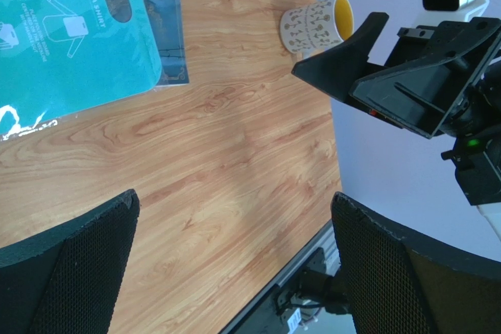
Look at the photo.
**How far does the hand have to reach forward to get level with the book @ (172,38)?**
Something like 32.1 centimeters.

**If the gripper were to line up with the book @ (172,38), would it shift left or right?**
The book @ (172,38)? left.

